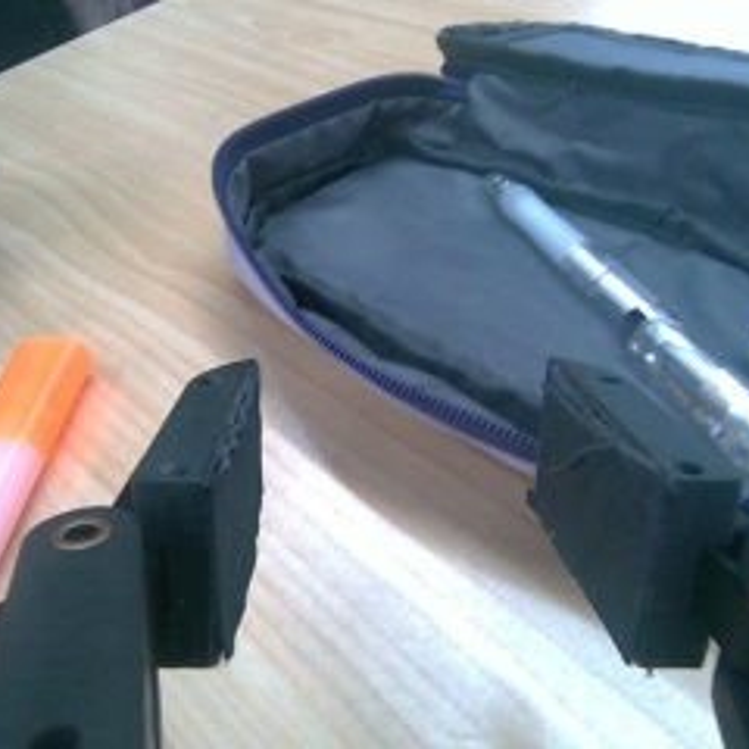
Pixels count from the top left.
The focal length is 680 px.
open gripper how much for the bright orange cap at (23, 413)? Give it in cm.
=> About 2 cm
